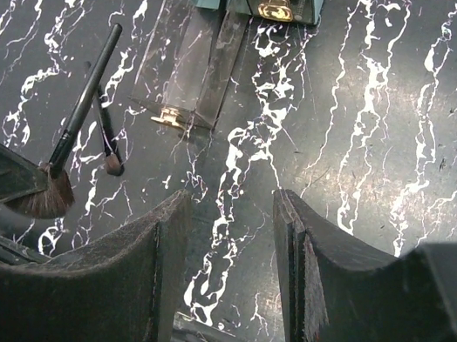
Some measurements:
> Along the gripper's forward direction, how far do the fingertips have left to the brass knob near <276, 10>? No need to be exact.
27 cm
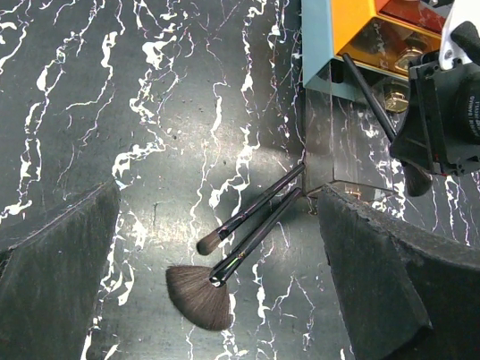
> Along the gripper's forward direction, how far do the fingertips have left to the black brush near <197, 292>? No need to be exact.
3 cm
